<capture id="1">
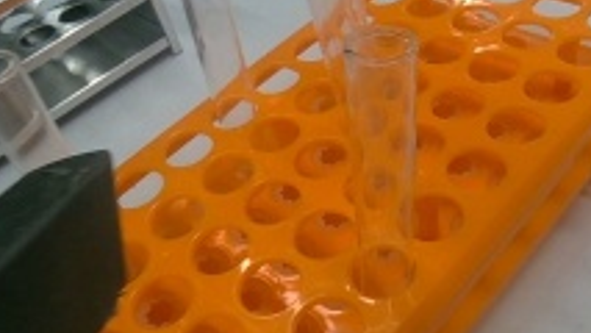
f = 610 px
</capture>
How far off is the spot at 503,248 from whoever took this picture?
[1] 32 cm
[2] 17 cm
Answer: [2] 17 cm
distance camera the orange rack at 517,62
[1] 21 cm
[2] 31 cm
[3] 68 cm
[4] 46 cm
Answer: [1] 21 cm
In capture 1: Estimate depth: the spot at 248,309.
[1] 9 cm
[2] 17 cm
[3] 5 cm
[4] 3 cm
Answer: [2] 17 cm
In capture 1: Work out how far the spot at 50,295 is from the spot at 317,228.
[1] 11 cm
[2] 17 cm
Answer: [1] 11 cm
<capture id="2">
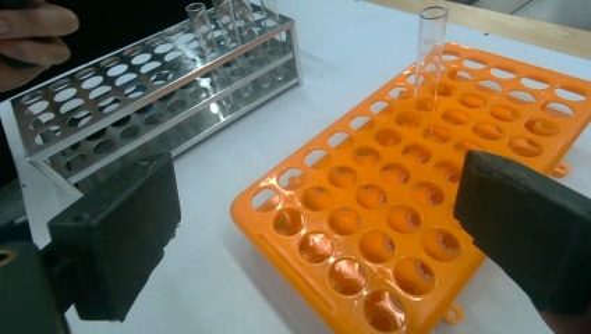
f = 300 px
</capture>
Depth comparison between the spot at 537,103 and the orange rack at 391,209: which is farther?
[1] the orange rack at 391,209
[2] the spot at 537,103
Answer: [2] the spot at 537,103
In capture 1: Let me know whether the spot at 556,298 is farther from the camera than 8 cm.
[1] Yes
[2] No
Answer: [1] Yes
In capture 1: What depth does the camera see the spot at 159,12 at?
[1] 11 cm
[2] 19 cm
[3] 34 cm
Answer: [3] 34 cm
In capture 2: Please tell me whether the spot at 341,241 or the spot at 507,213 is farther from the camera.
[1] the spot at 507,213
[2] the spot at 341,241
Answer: [2] the spot at 341,241
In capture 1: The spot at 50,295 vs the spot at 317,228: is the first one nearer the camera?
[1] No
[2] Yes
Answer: [2] Yes
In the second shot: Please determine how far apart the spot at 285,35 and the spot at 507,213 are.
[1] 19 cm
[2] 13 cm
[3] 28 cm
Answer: [3] 28 cm
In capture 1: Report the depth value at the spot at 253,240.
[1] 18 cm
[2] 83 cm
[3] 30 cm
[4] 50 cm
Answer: [1] 18 cm
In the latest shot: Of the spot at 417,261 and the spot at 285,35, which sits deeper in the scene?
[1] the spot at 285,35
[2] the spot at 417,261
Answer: [1] the spot at 285,35
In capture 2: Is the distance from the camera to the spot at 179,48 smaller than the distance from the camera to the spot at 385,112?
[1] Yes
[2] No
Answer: [2] No
